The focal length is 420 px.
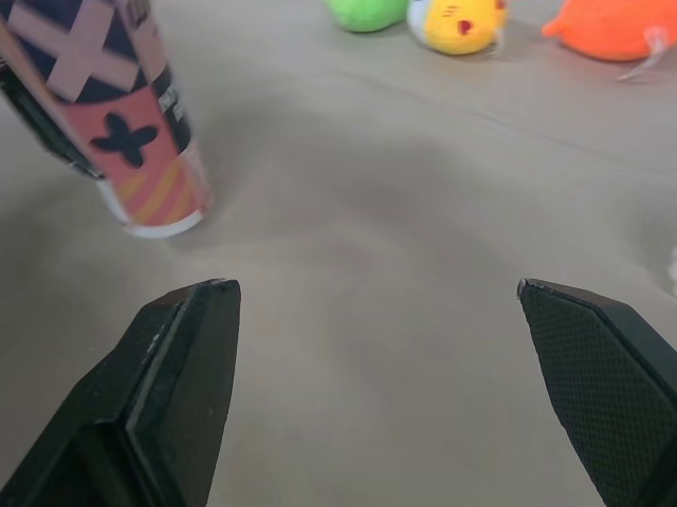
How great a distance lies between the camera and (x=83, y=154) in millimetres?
210

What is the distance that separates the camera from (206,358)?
7.3cm

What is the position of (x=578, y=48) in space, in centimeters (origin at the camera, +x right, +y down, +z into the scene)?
(20.5, -18.1, 35.7)

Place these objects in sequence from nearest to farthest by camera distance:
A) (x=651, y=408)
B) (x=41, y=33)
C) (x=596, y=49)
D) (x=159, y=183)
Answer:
(x=651, y=408), (x=41, y=33), (x=159, y=183), (x=596, y=49)

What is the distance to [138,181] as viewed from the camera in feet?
0.745

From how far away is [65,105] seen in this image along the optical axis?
0.187 meters

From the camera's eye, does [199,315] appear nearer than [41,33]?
Yes

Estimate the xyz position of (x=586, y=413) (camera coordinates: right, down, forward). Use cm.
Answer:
(4.5, 2.9, 7.5)

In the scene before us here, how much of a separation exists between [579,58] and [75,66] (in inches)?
15.36

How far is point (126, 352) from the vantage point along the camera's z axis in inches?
2.53

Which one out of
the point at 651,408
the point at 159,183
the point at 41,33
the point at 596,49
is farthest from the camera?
the point at 596,49

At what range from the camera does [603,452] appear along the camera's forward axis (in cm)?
7.1

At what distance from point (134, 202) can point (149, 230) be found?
2.2cm

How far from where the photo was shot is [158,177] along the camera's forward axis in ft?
0.754

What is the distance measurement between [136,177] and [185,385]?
0.636ft

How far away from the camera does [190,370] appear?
0.066 m

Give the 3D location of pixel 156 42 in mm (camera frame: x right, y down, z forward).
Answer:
(-86, -99, 192)

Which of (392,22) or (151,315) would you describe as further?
(392,22)

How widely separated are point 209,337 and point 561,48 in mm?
434

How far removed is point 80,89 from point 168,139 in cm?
4.7

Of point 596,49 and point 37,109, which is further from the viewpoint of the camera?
point 596,49

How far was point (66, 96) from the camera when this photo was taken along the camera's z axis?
0.183m
